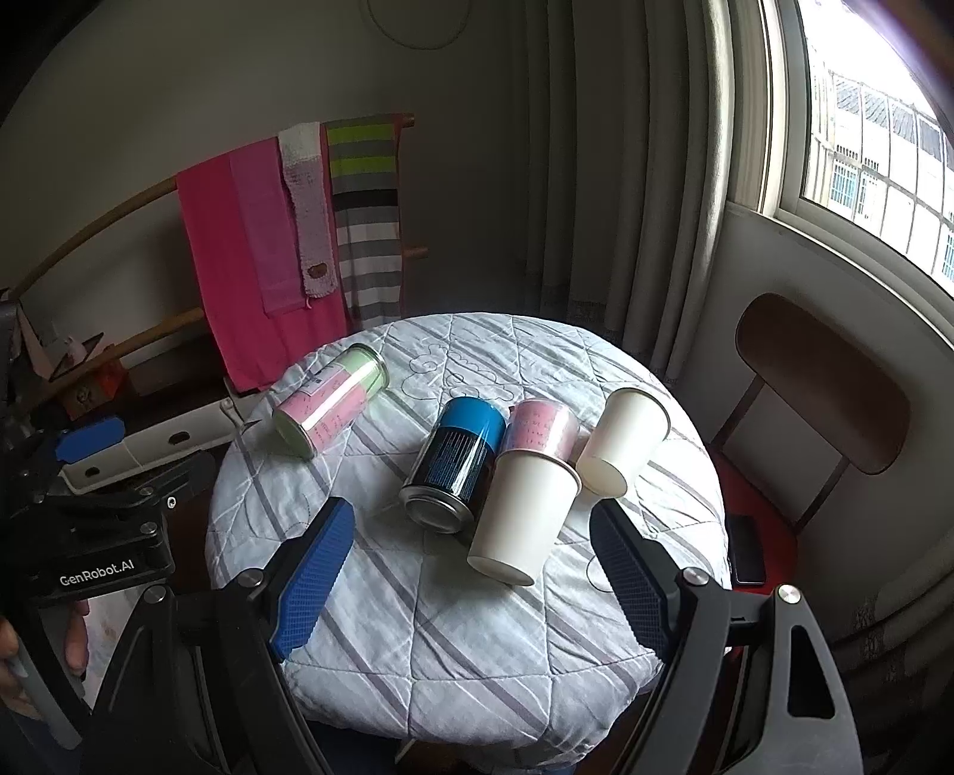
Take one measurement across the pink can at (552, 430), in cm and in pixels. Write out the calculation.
True size: about 6.3 cm
Opposite edges: (508, 424), (578, 434)
Size in pixels = sqrt((578 - 508)^2 + (434 - 424)^2) = 71 px
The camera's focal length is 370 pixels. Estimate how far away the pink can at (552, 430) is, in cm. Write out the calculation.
Depth = focal length * true size / size in pixels = 370 * 6.3 / 71 = 32.8 cm
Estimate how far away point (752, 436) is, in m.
0.677
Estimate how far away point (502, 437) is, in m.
0.333
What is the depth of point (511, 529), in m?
0.239
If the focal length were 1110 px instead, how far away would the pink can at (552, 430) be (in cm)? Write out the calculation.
Depth = focal length * true size / size in pixels = 1110 * 6.3 / 71 = 98.5 cm
